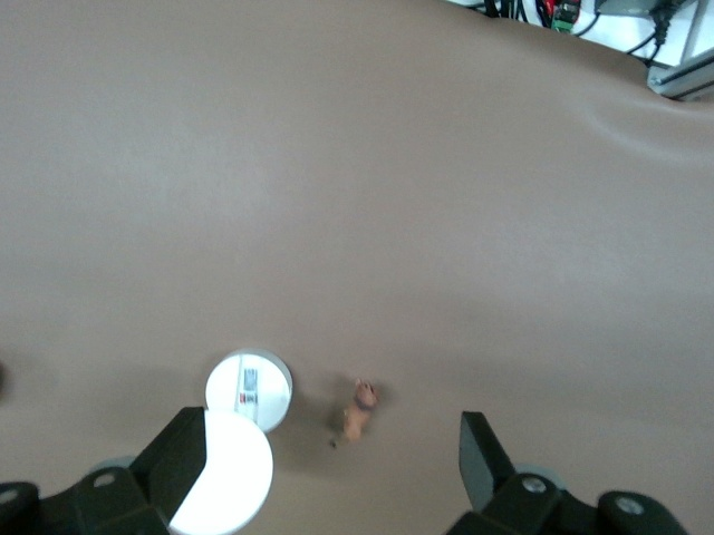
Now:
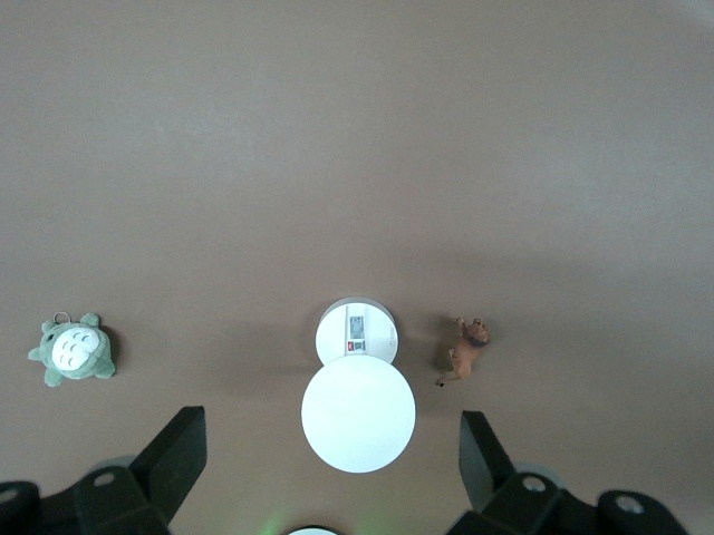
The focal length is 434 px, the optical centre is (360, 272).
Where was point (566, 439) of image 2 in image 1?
[457, 511]
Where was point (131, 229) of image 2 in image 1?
[32, 260]
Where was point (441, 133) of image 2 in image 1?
[348, 198]
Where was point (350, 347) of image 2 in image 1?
[242, 399]
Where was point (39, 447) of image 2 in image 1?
out of view
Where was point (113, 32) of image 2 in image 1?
[39, 72]
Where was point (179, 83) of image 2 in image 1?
[99, 126]
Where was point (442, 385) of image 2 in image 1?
[334, 445]
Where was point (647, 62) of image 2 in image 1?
[541, 155]
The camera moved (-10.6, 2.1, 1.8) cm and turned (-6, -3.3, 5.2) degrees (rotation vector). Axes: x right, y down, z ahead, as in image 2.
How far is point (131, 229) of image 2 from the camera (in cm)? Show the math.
Same point in image 1: (32, 260)
Lens distortion: small
With the camera's turn undone = (32, 260) rotated by (6, 3.3, -5.2) degrees = (66, 243)
Disparity in x = 66 - 131 = -65 px
Pixels from centre = 66 - 360 = -294 px
Depth = (focal length · move right - pixels from centre · move ahead) / disparity = (434 · (-10.6) - (-294) · 1.8) / (-65) = (-4600.4 - (-529.2)) / (-65) = -4071.2 / (-65) = 62.6 cm
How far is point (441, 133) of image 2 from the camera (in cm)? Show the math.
Same point in image 1: (348, 198)
Lens distortion: small
With the camera's turn undone = (348, 198) rotated by (6, 3.3, -5.2) degrees = (364, 151)
Disparity in x = 364 - 441 = -77 px
Pixels from centre = 364 - 360 = 4 px
Depth = (focal length · move right - pixels from centre · move ahead) / disparity = (434 · (-10.6) - 4 · 1.8) / (-77) = (-4600.4 - 7.2) / (-77) = -4607.6 / (-77) = 59.8 cm
